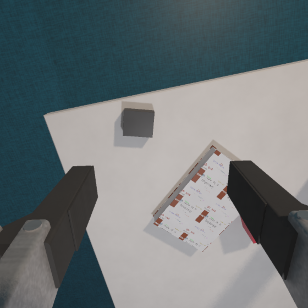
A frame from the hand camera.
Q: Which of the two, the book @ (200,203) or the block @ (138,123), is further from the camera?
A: the book
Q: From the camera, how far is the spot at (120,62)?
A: around 121.9cm
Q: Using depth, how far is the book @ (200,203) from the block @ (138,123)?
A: around 19.0cm
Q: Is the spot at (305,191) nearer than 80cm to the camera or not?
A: yes
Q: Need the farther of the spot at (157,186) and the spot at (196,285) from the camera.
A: the spot at (196,285)
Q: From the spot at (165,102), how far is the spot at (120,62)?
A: around 94.7cm
